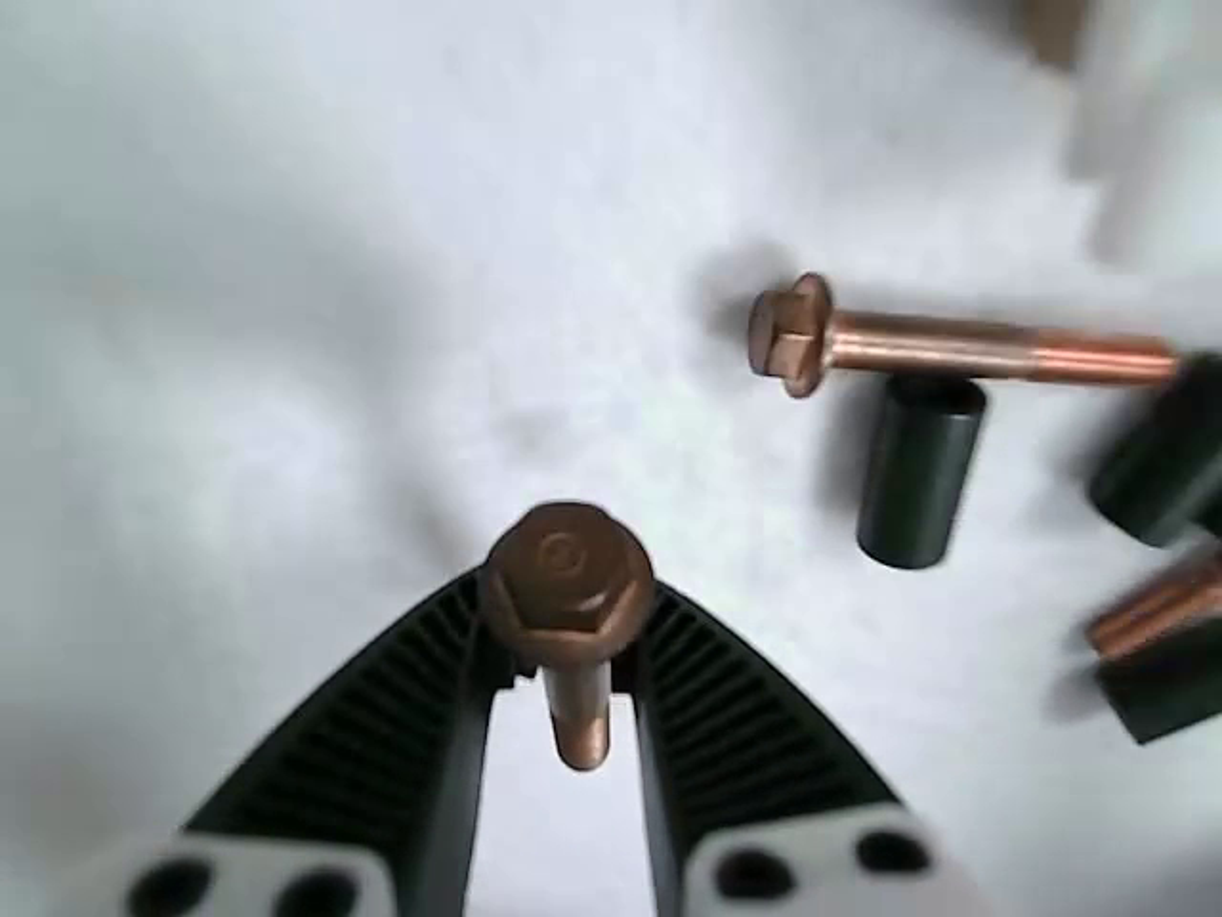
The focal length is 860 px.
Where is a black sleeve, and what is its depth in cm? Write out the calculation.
Position in the image: (921, 469)
Endpoints: (889, 566), (941, 374)
Size in the image = √((941 − 889)² + (566 − 374)²) = 199 px
Real size ≈ 3.8 cm
Depth = focal length × real size ÷ size in the image = 860 × 3.8 ÷ 199 = 16.4 cm
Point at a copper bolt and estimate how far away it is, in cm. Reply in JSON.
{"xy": [568, 566], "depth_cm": 10.4}
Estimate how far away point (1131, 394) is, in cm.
16.4
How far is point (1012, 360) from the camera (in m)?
0.144
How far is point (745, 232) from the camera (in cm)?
14.5
